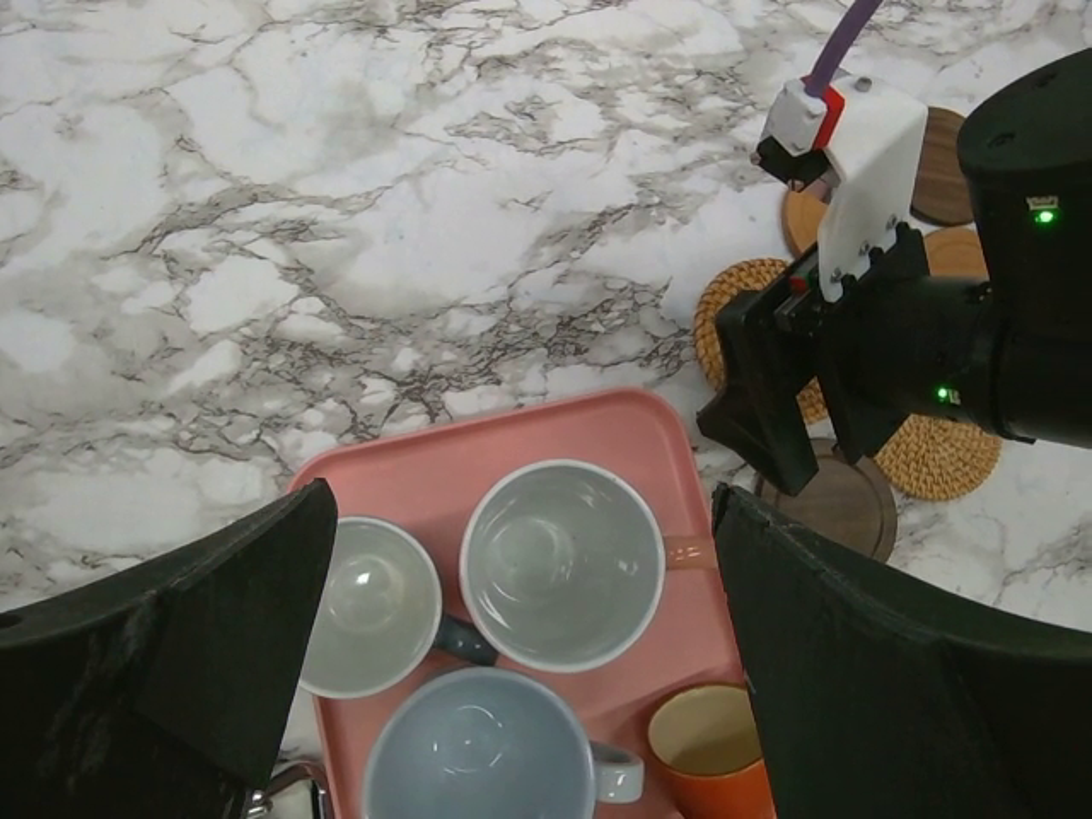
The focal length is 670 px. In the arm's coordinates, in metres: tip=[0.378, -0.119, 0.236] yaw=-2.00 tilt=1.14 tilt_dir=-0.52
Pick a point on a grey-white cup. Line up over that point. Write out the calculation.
Grey-white cup: pixel (483, 743)
Going straight down, the gripper lands at: (481, 541)
Error right in the picture ≈ 0.007 m
Error up in the picture ≈ -0.086 m
Picture right, in the arm's axes = (cos(yaw), sin(yaw)) = (cos(-2.00), sin(-2.00)) = (-0.416, -0.909)
Picture up, in the arm's axes = (-sin(yaw), cos(yaw)) = (0.909, -0.416)
Move = error right × picture right + error up × picture up = 0.007 × (-0.416, -0.909) + (-0.086) × (0.909, -0.416) = (-0.081, 0.029) m
Target = tip + move = (0.378, -0.119) + (-0.081, 0.029) = (0.297, -0.090) m
Distance to move = √((-0.081)² + 0.029²) = 0.086 m
Lined up to begin with (within 0.02 m)? 0.086 ≥ 0.02, so no
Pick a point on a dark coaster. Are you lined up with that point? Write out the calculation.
Dark coaster: pixel (942, 200)
Going straight down, the gripper lands at: (481, 541)
Error right in the picture ≈ 0.314 m
Error up in the picture ≈ 0.235 m
Picture right, in the arm's axes = (cos(yaw), sin(yaw)) = (cos(-2.00), sin(-2.00)) = (-0.416, -0.909)
Picture up, in the arm's axes = (-sin(yaw), cos(yaw)) = (0.909, -0.416)
Move = error right × picture right + error up × picture up = 0.314 × (-0.416, -0.909) + 0.235 × (0.909, -0.416) = (0.083, -0.383) m
Target = tip + move = (0.378, -0.119) + (0.083, -0.383) = (0.461, -0.502) m
Distance to move = √(0.083² + (-0.383)²) = 0.392 m
Lined up (within 0.02 m)? 0.392 ≥ 0.02, so no
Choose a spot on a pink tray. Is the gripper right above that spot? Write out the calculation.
Pink tray: pixel (422, 482)
Going straight down, the gripper lands at: (481, 541)
Error right in the picture ≈ -0.025 m
Error up in the picture ≈ 0.038 m
Picture right, in the arm's axes = (cos(yaw), sin(yaw)) = (cos(-2.00), sin(-2.00)) = (-0.416, -0.909)
Picture up, in the arm's axes = (-sin(yaw), cos(yaw)) = (0.909, -0.416)
Move = error right × picture right + error up × picture up = -0.025 × (-0.416, -0.909) + 0.038 × (0.909, -0.416) = (0.045, 0.007) m
Target = tip + move = (0.378, -0.119) + (0.045, 0.007) = (0.423, -0.112) m
Distance to move = √(0.045² + 0.007²) = 0.046 m
Lined up (within 0.02 m)? 0.046 ≥ 0.02, so no
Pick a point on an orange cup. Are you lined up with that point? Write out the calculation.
Orange cup: pixel (703, 734)
Going straight down, the gripper lands at: (481, 541)
Error right in the picture ≈ 0.116 m
Error up in the picture ≈ -0.089 m
Picture right, in the arm's axes = (cos(yaw), sin(yaw)) = (cos(-2.00), sin(-2.00)) = (-0.416, -0.909)
Picture up, in the arm's axes = (-sin(yaw), cos(yaw)) = (0.909, -0.416)
Move = error right × picture right + error up × picture up = 0.116 × (-0.416, -0.909) + (-0.089) × (0.909, -0.416) = (-0.129, -0.068) m
Target = tip + move = (0.378, -0.119) + (-0.129, -0.068) = (0.249, -0.187) m
Distance to move = √((-0.129)² + (-0.068)²) = 0.146 m
Lined up (within 0.02 m)? 0.146 ≥ 0.02, so no
